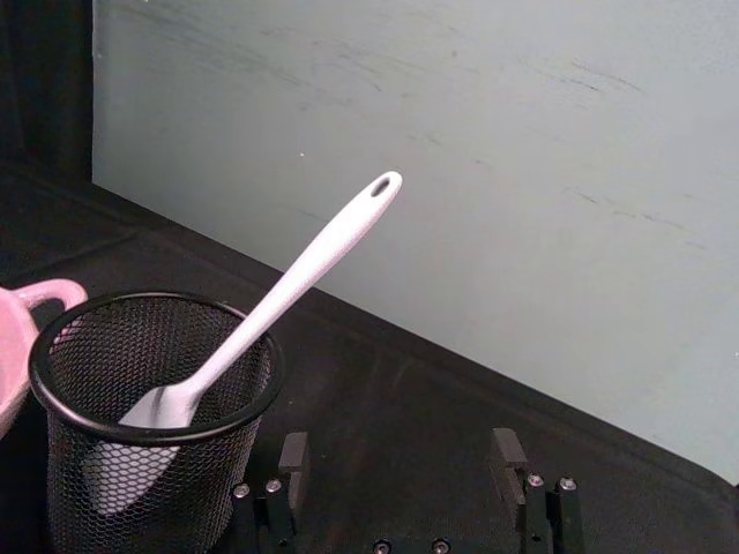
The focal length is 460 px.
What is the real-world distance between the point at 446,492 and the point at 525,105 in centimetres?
51.8

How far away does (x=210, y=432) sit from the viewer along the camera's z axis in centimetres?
15.5

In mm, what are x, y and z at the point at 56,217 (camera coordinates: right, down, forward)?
(-285, -55, 410)

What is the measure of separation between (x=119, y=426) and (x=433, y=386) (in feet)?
0.89

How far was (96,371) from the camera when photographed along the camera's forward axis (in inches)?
8.18

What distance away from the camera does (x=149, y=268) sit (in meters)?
0.39

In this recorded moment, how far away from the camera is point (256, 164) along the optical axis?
76.7 centimetres

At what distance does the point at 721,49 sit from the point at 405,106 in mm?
386

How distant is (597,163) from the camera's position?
616 mm

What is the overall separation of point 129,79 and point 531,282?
2.487ft

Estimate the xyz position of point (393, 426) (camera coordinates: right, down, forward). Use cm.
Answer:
(1.8, 10.9, 33.2)

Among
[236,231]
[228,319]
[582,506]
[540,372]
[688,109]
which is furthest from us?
[236,231]

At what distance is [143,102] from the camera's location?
2.593 ft

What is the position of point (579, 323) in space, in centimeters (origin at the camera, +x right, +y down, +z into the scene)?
(32.6, 7.2, 70.2)

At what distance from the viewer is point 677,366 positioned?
683 mm

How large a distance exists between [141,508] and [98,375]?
7.2cm

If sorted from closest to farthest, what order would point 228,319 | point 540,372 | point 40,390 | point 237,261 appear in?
1. point 40,390
2. point 228,319
3. point 237,261
4. point 540,372

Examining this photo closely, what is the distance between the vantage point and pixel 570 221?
0.65m

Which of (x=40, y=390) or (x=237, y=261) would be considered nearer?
(x=40, y=390)

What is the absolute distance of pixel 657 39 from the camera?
1.805ft

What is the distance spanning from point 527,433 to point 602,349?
0.42m

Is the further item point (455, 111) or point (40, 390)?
point (455, 111)

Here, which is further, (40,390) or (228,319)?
(228,319)
